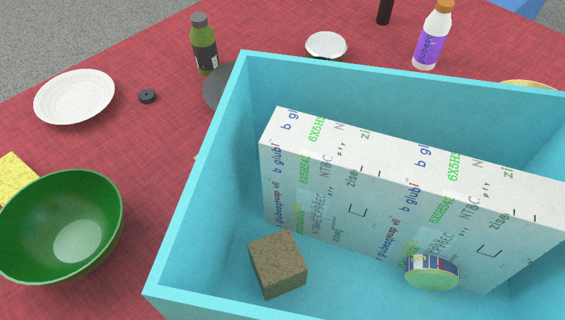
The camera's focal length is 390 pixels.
Give the depth of the box seen at (406, 199) relative to the camera. Measure in metres.
Roughly 0.402 m
Camera-wise, the point at (157, 282) or the bowl seen at (59, 227), which is closer?
The point at (157, 282)
Can you tell how far the bottle seen at (203, 44) is from the camera? Measure in metres.
Roughly 0.701 m
How far is the bowl seen at (59, 227) from the bottle seen at (203, 44)? Measure in metres.
Roughly 0.385 m
Farther one, the point at (507, 108) or the point at (42, 102)?
The point at (42, 102)
Quick one: depth of the point at (316, 273)? Measure in metres.
Roughly 0.529 m
From where this photo was taken, how far away is the point at (403, 313)? Measure in metres.
Roughly 0.498 m
